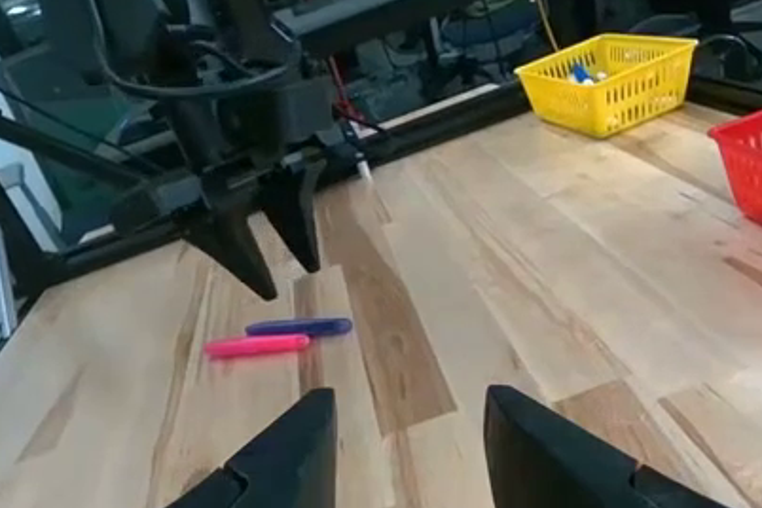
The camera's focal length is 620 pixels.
<question>how far from the pink highlighter at pixel (243, 345) are the gripper tips right now
Tell me briefly.</question>
<answer>353 mm, roughly.</answer>
